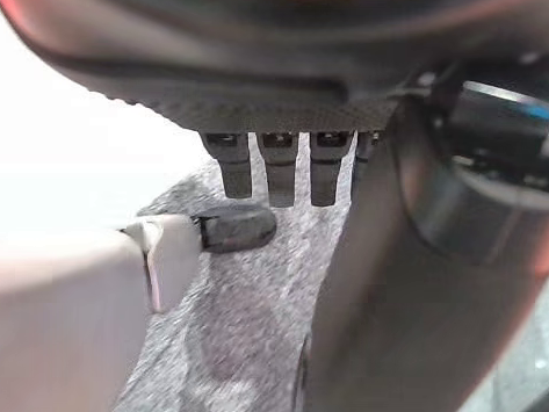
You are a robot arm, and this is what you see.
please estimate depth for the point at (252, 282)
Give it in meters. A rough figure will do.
Around 0.55 m
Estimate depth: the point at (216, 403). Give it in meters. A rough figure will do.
Around 0.53 m
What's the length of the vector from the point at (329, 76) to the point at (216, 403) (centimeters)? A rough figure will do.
Around 58 cm
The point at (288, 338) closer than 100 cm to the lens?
Yes
